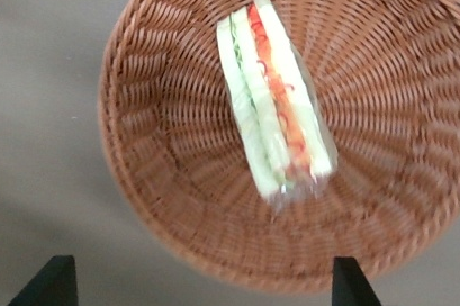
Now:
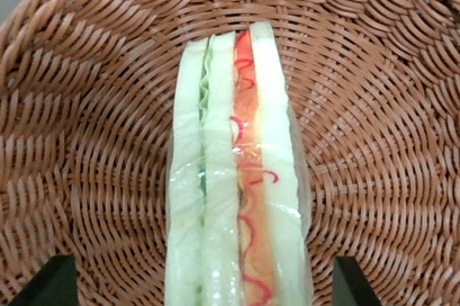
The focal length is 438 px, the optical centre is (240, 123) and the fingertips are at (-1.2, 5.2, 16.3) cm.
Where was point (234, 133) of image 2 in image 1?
[262, 69]
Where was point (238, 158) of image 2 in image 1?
[268, 82]
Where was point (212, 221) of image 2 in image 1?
[262, 118]
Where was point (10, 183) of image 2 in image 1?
[136, 144]
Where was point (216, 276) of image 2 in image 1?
[272, 145]
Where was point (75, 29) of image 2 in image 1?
[147, 36]
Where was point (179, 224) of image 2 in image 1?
[245, 127]
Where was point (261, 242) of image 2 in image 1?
[292, 123]
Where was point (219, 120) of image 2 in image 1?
[251, 65]
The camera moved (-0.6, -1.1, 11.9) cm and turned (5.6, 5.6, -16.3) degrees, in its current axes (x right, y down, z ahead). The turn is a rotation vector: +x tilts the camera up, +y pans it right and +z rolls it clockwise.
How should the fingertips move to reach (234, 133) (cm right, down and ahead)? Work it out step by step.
Same point in image 1: (262, 69)
Lens distortion: small, but the parallax is too slight for a reliable depth
Estimated depth ≈ 16.5 cm
Right of the camera = (x - centre x) × depth / focal length = (234 - 240) × 16.5 / 438 = -0.2 cm
Down from the camera = (y - centre y) × depth / focal length = (133 - 123) × 16.5 / 438 = 0.4 cm
From the fingertips = (right, down, depth) - fingertips = (-0.2, 0.4, 16.5) - (-1.2, 5.2, 16.3) = (1.0, -4.8, 0.2) cm
Between the fingers? no
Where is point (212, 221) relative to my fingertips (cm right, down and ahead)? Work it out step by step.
Same point in image 1: (262, 118)
Lens distortion: small
With the camera's turn undone = (262, 118) rotated by (-5.6, -5.6, 16.3) degrees = (214, 161)
Disparity in y = 161 - 221 = -60 px
Pixels from centre = 161 - 123 = 38 px
Depth = (focal length × move down - pixels from centre × move ahead) / disparity = (438 × (-1.1) - 38 × 11.9) / (-60) = (-481.8 - 452.2) / (-60) = -934 / (-60) = 15.6 cm
Right of the camera = (x - centre x) × depth / focal length = (212 - 240) × 15.6 / 438 = -1.0 cm
Down from the camera = (y - centre y) × depth / focal length = (221 - 123) × 15.6 / 438 = 3.5 cm
From the fingertips = (right, down, depth) - fingertips = (-1.0, 3.5, 15.6) - (-1.2, 5.2, 16.3) = (0.2, -1.7, -0.7) cm
Between the fingers? no
